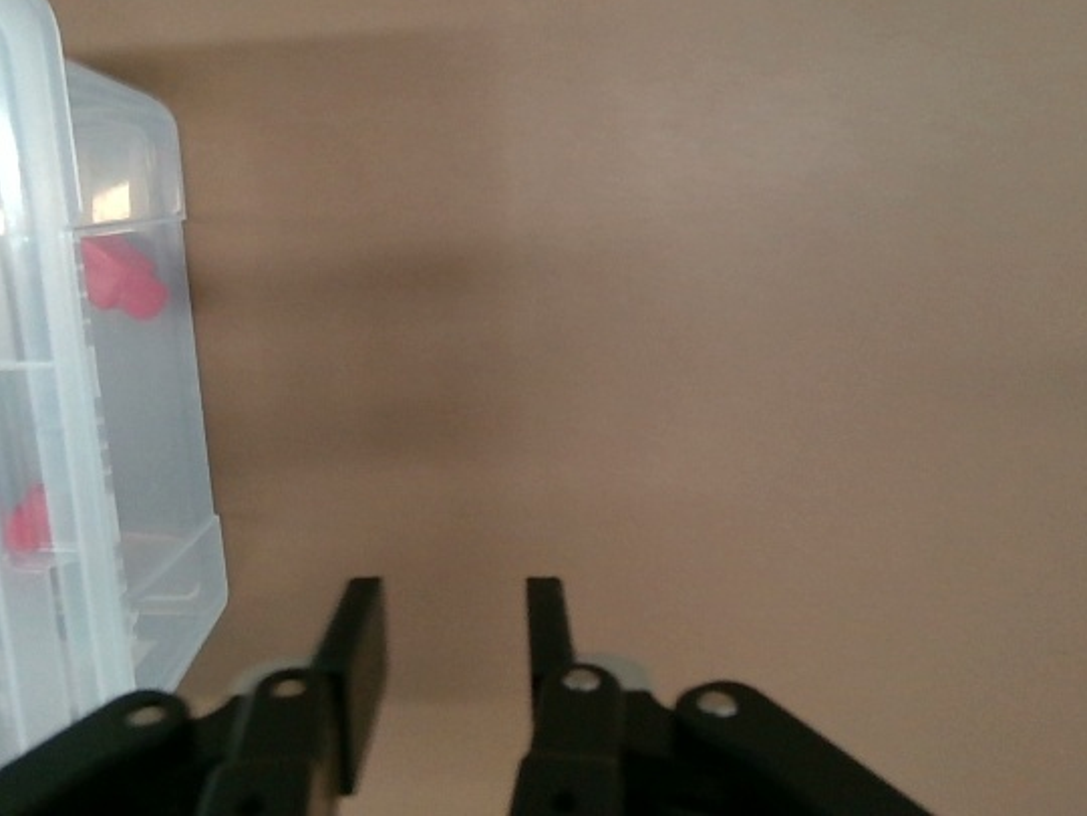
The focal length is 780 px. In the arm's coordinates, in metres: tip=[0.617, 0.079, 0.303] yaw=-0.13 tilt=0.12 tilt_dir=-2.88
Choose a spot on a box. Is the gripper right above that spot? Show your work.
Box: at (41, 575)
Going straight down, the gripper lands at: (538, 356)
Gap right in the picture ~ -0.188 m
Gap up in the picture ~ -0.057 m
Picture right, in the arm's axes = (cos(yaw), sin(yaw)) = (cos(-0.13), sin(-0.13)) = (0.992, -0.130)
Picture up, in the arm's axes = (-sin(yaw), cos(yaw)) = (0.130, 0.992)
Move = gap right * picture right + gap up * picture up = -0.188 * (0.992, -0.130) + (-0.057) * (0.130, 0.992) = (-0.194, -0.032) m
Target = tip + move = (0.617, 0.079) + (-0.194, -0.032) = (0.423, 0.047) m
Distance to move = sqrt((-0.194)**2 + (-0.032)**2) = 0.197 m
Lined up (within 0.02 m)? 0.197 >= 0.02, so no
